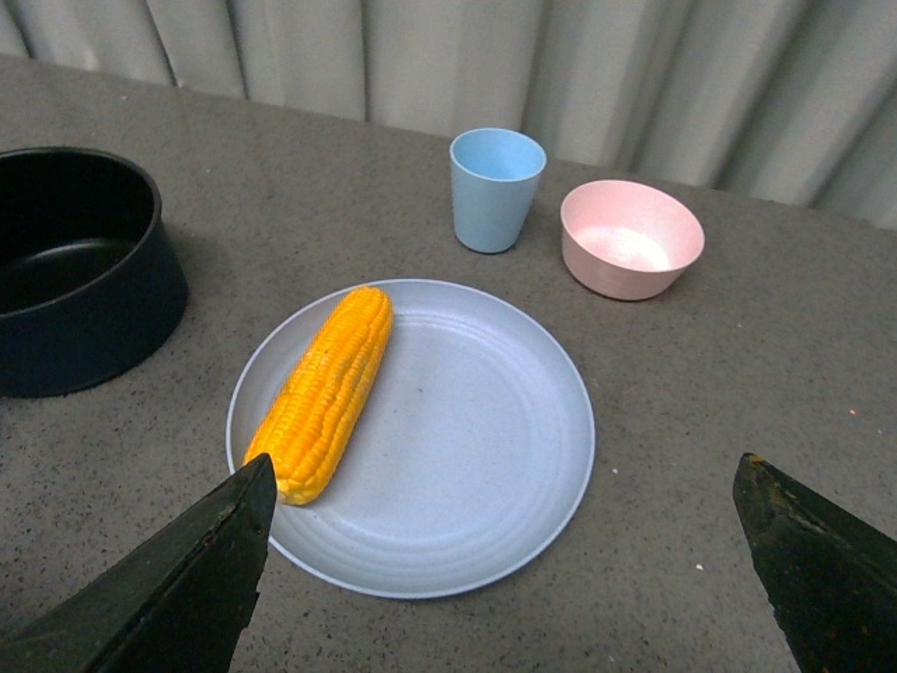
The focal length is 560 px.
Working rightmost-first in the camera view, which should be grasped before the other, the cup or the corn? the cup
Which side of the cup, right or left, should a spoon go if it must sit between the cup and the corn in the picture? left
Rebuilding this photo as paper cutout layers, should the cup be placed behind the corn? yes
